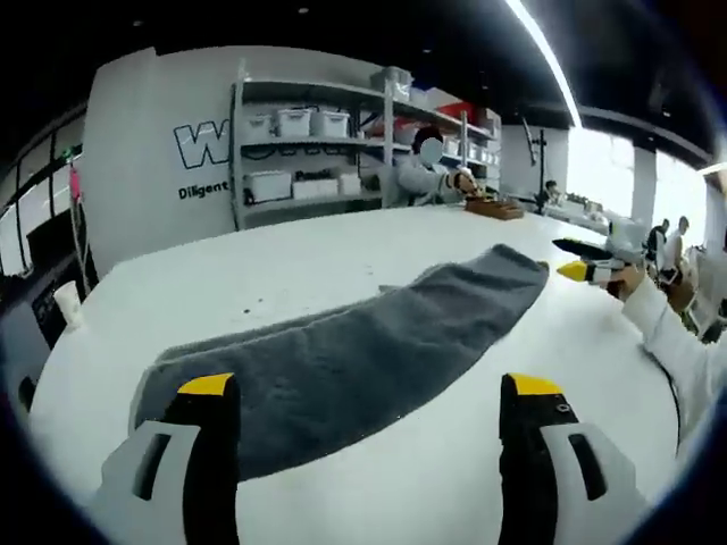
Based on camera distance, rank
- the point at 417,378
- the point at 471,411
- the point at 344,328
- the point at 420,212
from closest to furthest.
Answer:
1. the point at 471,411
2. the point at 417,378
3. the point at 344,328
4. the point at 420,212

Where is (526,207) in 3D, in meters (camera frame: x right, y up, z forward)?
(1.371, 0.562, 1.700)

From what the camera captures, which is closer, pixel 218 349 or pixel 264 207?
pixel 218 349

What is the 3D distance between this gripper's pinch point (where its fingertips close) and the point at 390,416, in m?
0.085

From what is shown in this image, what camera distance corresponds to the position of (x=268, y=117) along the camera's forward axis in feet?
5.402

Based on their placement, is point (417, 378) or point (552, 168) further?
point (552, 168)

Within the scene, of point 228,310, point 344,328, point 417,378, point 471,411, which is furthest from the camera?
point 228,310

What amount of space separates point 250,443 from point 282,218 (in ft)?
8.437

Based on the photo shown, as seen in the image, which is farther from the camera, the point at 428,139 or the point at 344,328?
the point at 428,139

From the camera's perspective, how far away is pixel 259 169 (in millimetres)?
2168

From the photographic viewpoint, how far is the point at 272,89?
157.5cm

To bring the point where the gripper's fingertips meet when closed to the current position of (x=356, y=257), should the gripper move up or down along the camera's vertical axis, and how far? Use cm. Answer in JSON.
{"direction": "up", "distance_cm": 8.3}

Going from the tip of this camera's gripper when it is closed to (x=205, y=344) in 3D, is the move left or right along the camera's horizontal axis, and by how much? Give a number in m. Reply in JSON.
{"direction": "left", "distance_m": 0.193}

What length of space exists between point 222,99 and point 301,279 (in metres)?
2.510

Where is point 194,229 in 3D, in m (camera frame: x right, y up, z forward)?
(-1.733, 0.425, 1.939)

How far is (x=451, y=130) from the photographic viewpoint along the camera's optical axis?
11.500 ft

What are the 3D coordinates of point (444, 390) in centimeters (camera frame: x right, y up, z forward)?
(7.2, -11.1, 19.9)

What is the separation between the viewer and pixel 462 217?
1038mm

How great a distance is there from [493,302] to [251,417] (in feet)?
1.060

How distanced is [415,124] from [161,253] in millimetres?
3635

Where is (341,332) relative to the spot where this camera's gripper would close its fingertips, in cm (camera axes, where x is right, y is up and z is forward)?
(-2.7, -1.6, 13.8)

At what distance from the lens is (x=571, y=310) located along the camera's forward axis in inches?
11.92

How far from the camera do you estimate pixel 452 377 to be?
0.683 ft

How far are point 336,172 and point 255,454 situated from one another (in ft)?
9.408

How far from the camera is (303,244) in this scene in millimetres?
616

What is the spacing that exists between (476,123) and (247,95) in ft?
14.225

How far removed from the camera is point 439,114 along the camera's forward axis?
258.9 centimetres
